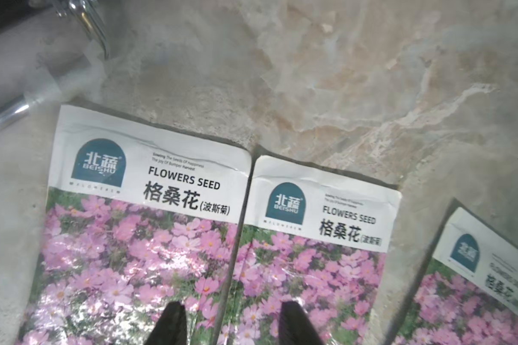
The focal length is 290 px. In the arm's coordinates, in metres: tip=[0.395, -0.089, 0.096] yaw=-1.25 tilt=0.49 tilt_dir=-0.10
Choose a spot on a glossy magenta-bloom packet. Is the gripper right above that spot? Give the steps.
Glossy magenta-bloom packet: pixel (144, 204)
Spot straight below the gripper: (202, 230)
Error right in the image ≈ -0.034 m
Error up in the image ≈ 0.017 m
Image right, in the arm's axes = (cos(yaw), sin(yaw)) = (cos(-1.25), sin(-1.25)) = (0.315, -0.949)
Image up, in the arm's axes = (-sin(yaw), cos(yaw)) = (0.949, 0.315)
Move = error right × image right + error up × image up = -0.034 × (0.315, -0.949) + 0.017 × (0.949, 0.315) = (0.005, 0.038) m
Goal = tip + move = (0.395, -0.089) + (0.005, 0.038) = (0.400, -0.051) m
Length of the move = √(0.005² + 0.038²) = 0.038 m
Lined up (within 0.02 m)? 0.038 ≥ 0.02, so no
